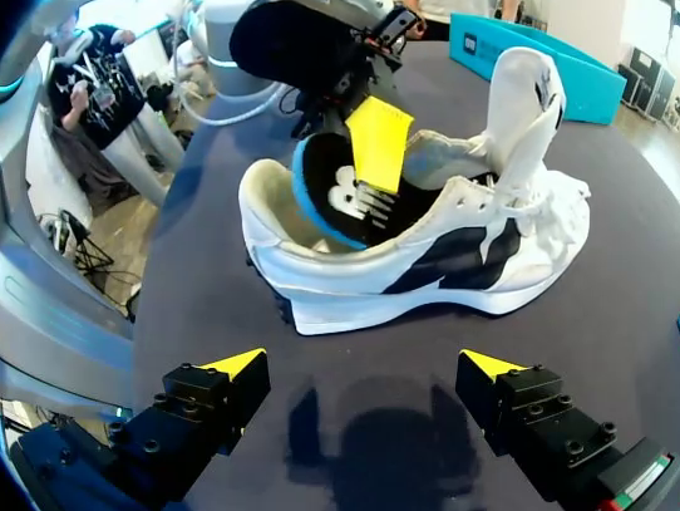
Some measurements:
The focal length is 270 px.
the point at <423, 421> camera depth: 15.2cm
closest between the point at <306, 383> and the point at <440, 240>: The point at <440, 240>
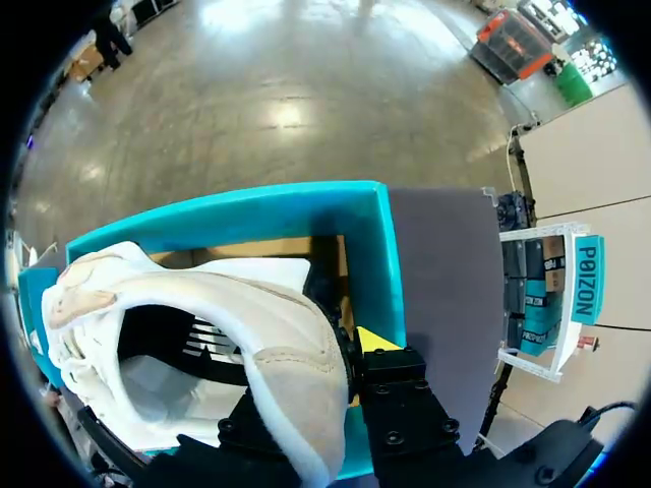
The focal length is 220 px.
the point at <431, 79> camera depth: 131.0cm
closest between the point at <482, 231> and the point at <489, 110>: The point at <482, 231>
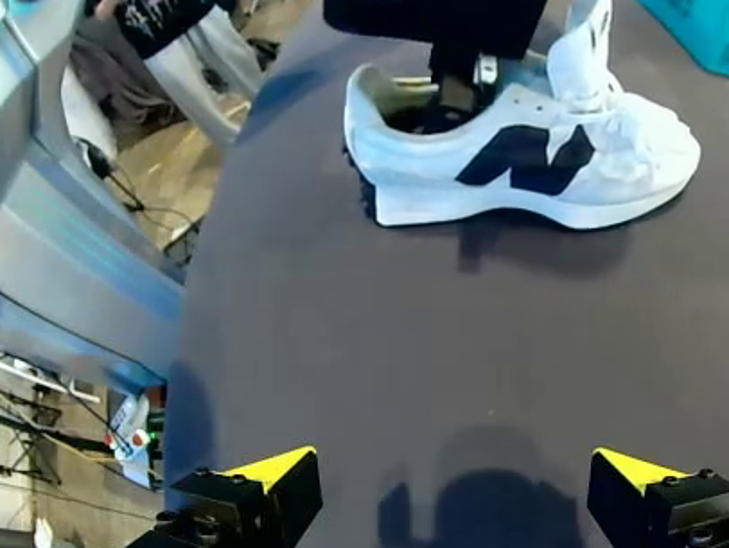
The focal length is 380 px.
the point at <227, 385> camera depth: 29.7cm
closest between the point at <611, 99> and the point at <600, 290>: The point at <611, 99>
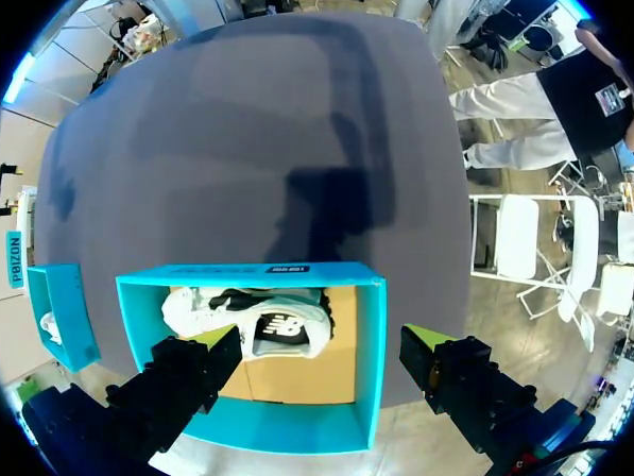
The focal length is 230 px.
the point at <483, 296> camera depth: 115.6cm
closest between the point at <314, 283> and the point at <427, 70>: The point at <314, 283>
